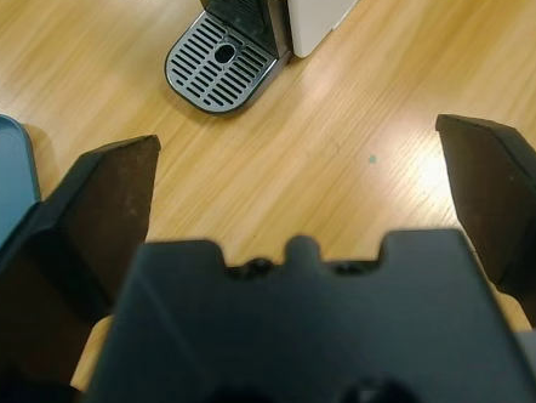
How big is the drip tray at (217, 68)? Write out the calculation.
True size ≈ 8.5 cm
Edges: (178, 41), (254, 95)
Size in pixels = √((254 − 178)² + (95 − 41)²) = 93 px
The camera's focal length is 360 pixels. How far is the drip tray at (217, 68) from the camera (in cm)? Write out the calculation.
Depth = focal length × true size / size in pixels = 360 × 8.5 / 93 = 32.9 cm
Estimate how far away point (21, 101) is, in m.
0.34
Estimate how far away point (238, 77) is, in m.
0.31
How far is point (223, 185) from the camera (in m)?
0.32
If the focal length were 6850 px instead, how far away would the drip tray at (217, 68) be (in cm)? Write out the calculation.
Depth = focal length × true size / size in pixels = 6850 × 8.5 / 93 = 626.1 cm
